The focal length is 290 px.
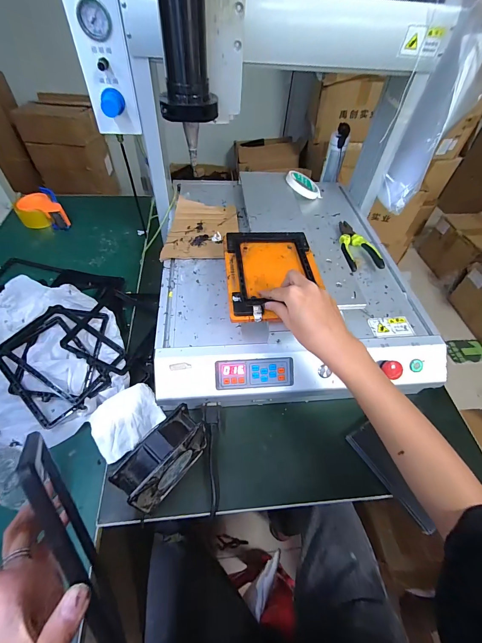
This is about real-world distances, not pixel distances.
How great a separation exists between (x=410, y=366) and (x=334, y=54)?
577 mm

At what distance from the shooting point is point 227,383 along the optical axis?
428 mm

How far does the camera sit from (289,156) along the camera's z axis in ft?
6.48

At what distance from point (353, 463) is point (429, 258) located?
2.04 metres

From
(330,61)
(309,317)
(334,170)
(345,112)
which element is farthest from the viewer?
(345,112)

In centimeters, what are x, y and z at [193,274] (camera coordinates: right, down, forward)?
(-8.7, -8.7, 53.1)

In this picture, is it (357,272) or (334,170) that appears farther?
(334,170)

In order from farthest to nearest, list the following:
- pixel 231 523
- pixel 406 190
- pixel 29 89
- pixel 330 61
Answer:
1. pixel 29 89
2. pixel 231 523
3. pixel 406 190
4. pixel 330 61

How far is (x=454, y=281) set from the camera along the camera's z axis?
1742 mm

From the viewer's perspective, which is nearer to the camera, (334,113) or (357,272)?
(357,272)

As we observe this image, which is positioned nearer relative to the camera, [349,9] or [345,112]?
[349,9]

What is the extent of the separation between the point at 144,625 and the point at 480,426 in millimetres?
921

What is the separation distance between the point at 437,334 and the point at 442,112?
0.41m

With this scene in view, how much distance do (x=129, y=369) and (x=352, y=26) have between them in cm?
71.9

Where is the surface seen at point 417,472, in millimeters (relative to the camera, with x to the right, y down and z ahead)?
(186, 159, 304)

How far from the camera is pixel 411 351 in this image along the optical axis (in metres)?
0.46

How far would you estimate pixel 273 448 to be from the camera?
46.0 centimetres

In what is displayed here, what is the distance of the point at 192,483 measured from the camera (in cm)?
42.8

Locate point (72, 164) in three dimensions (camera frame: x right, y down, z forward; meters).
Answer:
(-0.967, -0.903, 1.658)

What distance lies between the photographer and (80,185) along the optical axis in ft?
5.57

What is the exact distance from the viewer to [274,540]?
3.128 ft

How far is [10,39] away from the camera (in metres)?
1.54

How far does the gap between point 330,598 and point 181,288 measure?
57.5 centimetres
